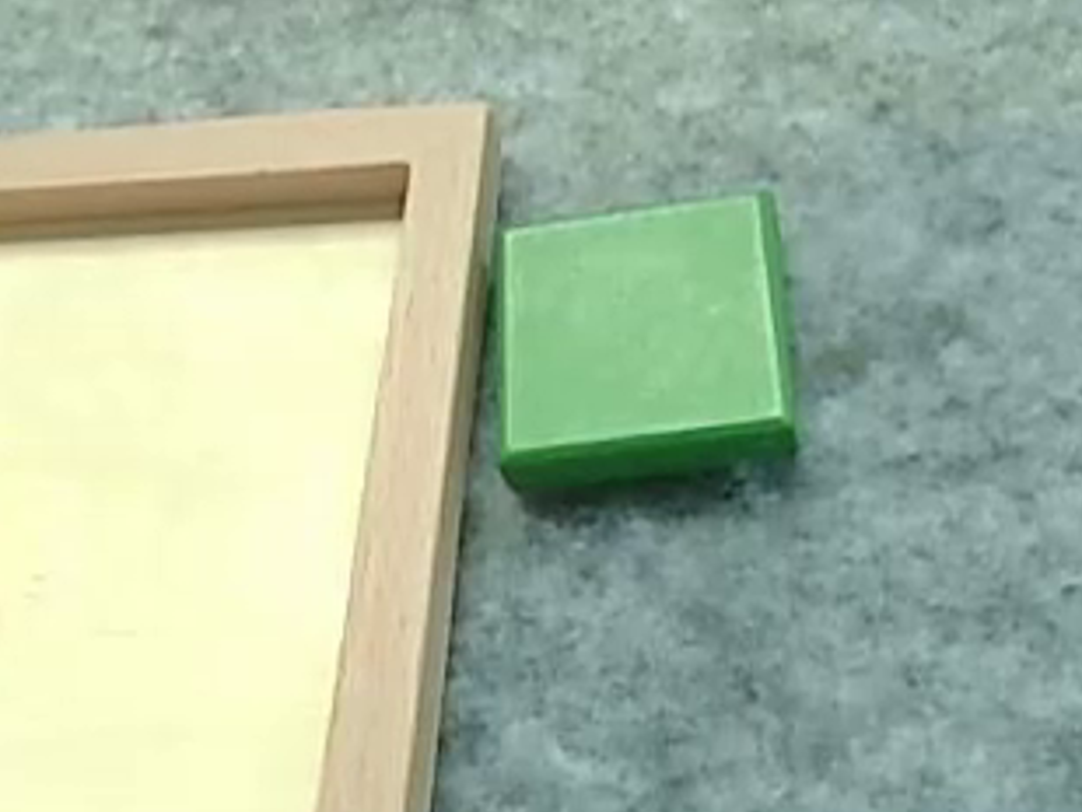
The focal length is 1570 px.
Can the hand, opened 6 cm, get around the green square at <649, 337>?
yes

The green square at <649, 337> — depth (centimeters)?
18.7 cm.

